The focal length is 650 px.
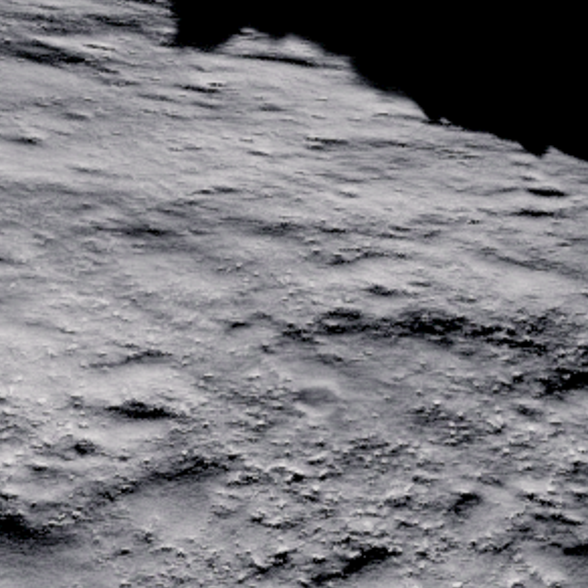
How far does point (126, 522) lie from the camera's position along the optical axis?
21.3ft

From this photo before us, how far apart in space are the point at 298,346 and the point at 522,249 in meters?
4.83

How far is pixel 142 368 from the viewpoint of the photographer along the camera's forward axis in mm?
8558

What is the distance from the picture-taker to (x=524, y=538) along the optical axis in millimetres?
6255

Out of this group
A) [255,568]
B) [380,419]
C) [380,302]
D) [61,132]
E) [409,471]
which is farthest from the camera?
[61,132]

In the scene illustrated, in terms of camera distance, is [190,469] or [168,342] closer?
[190,469]

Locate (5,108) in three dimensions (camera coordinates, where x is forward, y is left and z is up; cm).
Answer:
(1528, 580, 369)

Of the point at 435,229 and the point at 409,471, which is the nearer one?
the point at 409,471

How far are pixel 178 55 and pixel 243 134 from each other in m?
5.58

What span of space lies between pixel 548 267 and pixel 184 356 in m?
6.22

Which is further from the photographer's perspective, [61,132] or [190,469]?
[61,132]

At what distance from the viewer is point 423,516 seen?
657 cm

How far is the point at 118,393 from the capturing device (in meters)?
8.14

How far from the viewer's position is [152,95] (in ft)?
54.9

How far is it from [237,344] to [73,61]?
12094 millimetres

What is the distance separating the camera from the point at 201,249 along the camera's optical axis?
10959mm

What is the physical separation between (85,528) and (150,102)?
11962 millimetres

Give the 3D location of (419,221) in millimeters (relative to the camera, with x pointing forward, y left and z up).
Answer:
(12024, -2371, 1296)

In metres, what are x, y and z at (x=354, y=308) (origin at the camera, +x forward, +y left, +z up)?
(9.70, -0.95, -0.25)

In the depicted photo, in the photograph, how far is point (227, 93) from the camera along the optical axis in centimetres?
1725

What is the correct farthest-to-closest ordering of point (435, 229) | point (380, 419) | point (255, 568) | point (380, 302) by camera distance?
1. point (435, 229)
2. point (380, 302)
3. point (380, 419)
4. point (255, 568)

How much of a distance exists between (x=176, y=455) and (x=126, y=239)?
4.82 metres

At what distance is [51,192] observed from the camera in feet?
40.2
